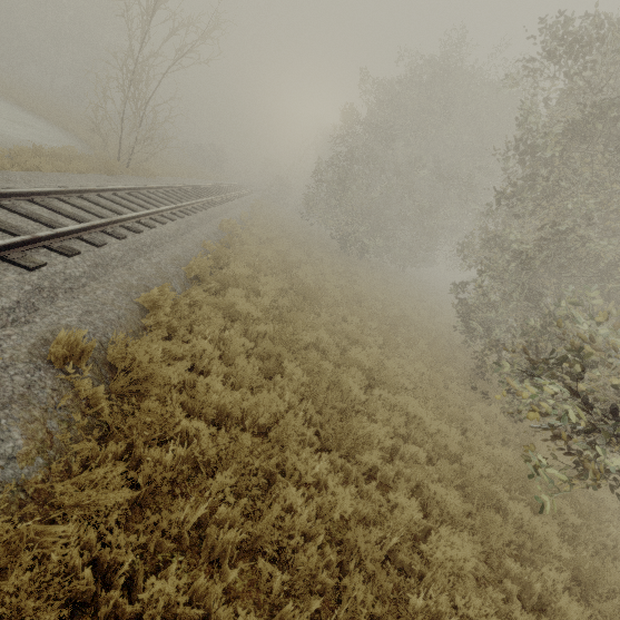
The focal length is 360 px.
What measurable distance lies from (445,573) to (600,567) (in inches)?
138

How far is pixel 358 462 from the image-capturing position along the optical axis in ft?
17.4

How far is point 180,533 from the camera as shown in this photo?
3452 millimetres

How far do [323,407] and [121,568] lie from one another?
12.8ft

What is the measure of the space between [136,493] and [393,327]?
1137 cm

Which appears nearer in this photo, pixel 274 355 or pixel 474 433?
pixel 274 355

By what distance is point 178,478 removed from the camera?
4.05 metres

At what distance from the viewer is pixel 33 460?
3.21 meters

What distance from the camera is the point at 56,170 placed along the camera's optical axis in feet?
41.4

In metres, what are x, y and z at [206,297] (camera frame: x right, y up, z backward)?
(-2.26, 0.27, -7.75)

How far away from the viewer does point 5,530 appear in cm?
262

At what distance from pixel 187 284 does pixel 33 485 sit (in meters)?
5.77

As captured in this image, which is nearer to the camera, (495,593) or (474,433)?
(495,593)

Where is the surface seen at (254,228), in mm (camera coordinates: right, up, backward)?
(-2936, 4287, -18775)

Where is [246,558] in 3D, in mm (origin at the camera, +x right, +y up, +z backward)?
(-645, -2521, -3595)

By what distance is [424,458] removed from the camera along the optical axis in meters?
6.28

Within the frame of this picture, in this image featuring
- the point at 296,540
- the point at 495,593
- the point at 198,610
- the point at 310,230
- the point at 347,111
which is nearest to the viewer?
the point at 198,610

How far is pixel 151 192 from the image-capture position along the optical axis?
14197 mm

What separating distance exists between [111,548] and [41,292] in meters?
3.71

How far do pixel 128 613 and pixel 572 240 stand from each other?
465 inches

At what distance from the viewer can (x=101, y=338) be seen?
488 cm

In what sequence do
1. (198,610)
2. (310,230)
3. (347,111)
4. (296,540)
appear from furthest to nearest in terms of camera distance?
(310,230) > (347,111) > (296,540) > (198,610)

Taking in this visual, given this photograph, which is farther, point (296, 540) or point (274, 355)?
point (274, 355)
